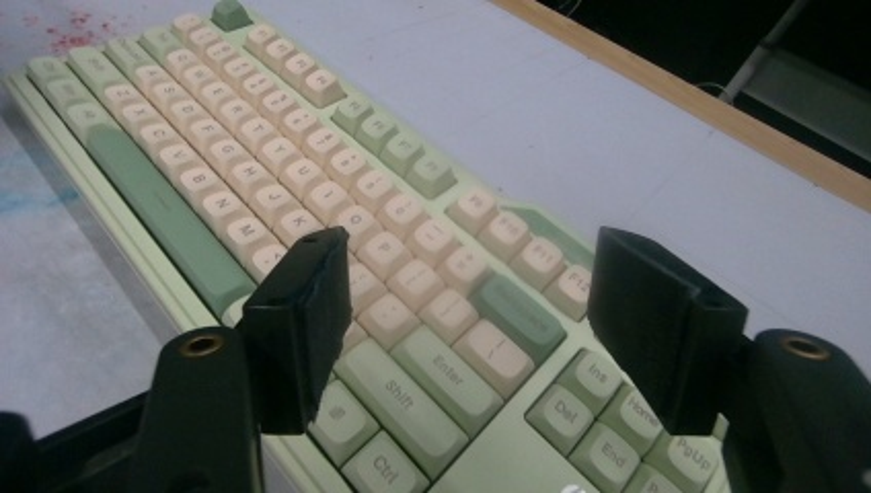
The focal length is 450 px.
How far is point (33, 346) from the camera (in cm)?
16.9
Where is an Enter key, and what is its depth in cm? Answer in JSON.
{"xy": [452, 364], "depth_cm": 16.0}
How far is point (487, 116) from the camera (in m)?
0.313
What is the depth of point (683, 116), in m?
0.355
